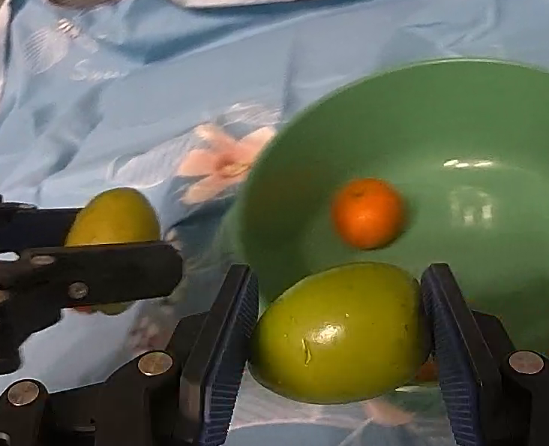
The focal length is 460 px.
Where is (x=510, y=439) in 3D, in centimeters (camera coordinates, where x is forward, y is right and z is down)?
(6.3, 3.7, 3.7)

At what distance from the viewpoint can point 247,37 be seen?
1.835 feet

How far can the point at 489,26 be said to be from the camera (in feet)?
1.273

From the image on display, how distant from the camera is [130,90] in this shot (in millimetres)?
547

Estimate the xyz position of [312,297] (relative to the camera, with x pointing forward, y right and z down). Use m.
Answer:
(0.105, 0.008, 0.017)

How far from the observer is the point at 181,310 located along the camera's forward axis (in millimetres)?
256

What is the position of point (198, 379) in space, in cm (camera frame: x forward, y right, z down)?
(8.1, -1.4, 2.9)

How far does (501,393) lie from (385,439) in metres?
0.142

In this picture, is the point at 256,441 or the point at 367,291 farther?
the point at 256,441

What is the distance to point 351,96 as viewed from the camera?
0.864 ft

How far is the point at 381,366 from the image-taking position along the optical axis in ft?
0.319

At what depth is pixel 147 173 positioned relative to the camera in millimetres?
374

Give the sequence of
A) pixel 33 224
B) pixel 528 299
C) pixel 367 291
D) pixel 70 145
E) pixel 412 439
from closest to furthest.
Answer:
pixel 367 291 < pixel 33 224 < pixel 412 439 < pixel 528 299 < pixel 70 145

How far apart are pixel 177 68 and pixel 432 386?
51.5 centimetres

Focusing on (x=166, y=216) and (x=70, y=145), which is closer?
(x=166, y=216)

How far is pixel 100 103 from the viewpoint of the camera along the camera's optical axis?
0.543 meters

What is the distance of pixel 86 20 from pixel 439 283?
1.956 feet

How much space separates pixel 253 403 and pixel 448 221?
0.154 metres

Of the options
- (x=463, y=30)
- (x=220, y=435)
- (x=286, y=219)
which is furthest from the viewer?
(x=463, y=30)

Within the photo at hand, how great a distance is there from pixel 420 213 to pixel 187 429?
0.227 m

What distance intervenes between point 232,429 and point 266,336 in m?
0.144

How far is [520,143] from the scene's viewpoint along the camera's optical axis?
0.815 feet

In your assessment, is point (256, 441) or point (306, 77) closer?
point (256, 441)
